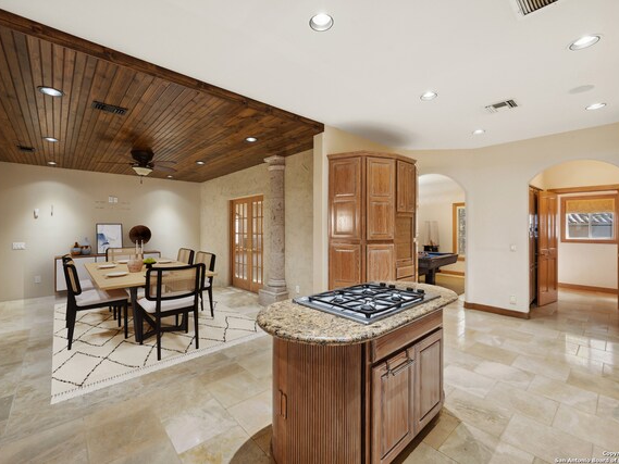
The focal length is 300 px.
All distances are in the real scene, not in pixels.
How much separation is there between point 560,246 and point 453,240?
2.61m

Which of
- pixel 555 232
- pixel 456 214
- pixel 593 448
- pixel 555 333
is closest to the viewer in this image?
pixel 593 448

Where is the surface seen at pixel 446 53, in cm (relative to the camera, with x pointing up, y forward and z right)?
(137, 230, 105)

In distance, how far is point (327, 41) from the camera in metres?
2.14

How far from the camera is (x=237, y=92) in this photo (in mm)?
2902

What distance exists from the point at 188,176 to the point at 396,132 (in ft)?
16.2

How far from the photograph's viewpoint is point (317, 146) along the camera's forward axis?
3.91m

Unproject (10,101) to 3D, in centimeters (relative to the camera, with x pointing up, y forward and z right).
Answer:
(131, 287, -301)

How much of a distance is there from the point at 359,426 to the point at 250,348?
2.15 meters

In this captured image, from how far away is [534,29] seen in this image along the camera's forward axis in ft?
6.62

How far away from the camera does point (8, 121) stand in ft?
11.1

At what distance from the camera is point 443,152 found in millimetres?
5006

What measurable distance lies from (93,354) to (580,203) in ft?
28.8

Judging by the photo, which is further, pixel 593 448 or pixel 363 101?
pixel 363 101

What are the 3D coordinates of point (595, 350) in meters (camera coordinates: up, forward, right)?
(-1.30, 3.33, 3.13)

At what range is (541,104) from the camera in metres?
3.22

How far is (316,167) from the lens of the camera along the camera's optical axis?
388 centimetres

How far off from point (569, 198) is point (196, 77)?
297 inches

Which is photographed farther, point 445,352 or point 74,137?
point 74,137

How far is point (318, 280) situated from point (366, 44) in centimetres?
265

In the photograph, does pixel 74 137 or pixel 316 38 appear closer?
pixel 316 38

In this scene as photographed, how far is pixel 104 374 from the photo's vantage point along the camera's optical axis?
2.68m

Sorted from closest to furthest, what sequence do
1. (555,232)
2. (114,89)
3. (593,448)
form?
1. (593,448)
2. (114,89)
3. (555,232)
